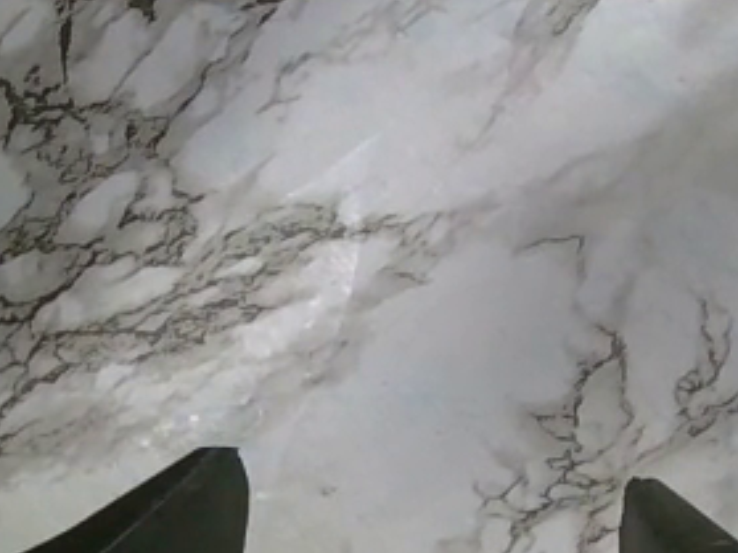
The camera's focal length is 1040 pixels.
<question>Report the depth value at the point at [432, 543]. I need it in mm.</question>
<answer>Depth: 272 millimetres.</answer>
<question>What is the depth value of the point at [567, 318], in mm?</question>
<answer>Somewhere near 265 millimetres.</answer>
<question>Between the point at [673, 350] and the point at [691, 33], how far is it, in mm?</question>
<answer>The distance is about 79 millimetres.</answer>
<question>How far does the point at [691, 33] lie from the point of view of this shot, in mm?</question>
<answer>The camera is 258 millimetres from the point at [691, 33].</answer>
<question>How far into the scene is the point at [186, 226], counting from the camera, in mm?</question>
<answer>It's 275 millimetres away.</answer>
